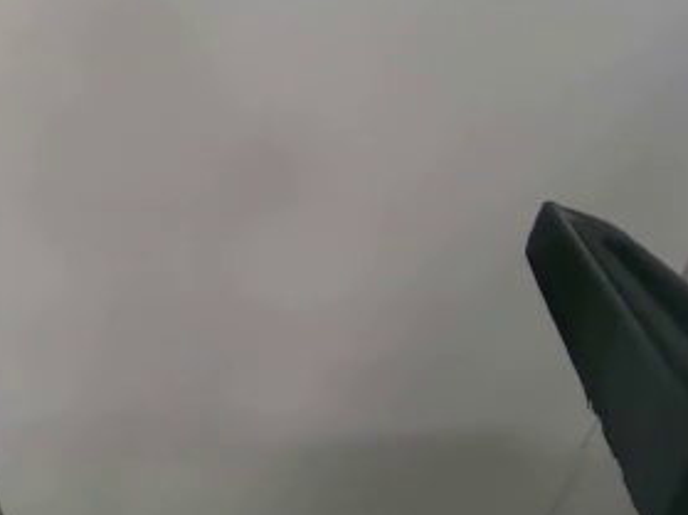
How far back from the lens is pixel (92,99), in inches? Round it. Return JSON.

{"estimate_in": 13}

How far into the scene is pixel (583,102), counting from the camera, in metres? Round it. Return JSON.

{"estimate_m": 0.37}

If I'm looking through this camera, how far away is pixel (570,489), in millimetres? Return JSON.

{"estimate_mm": 619}

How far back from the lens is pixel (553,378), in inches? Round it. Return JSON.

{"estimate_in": 20}

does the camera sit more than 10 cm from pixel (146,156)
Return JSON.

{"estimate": true}

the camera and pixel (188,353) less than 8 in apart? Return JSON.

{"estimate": false}

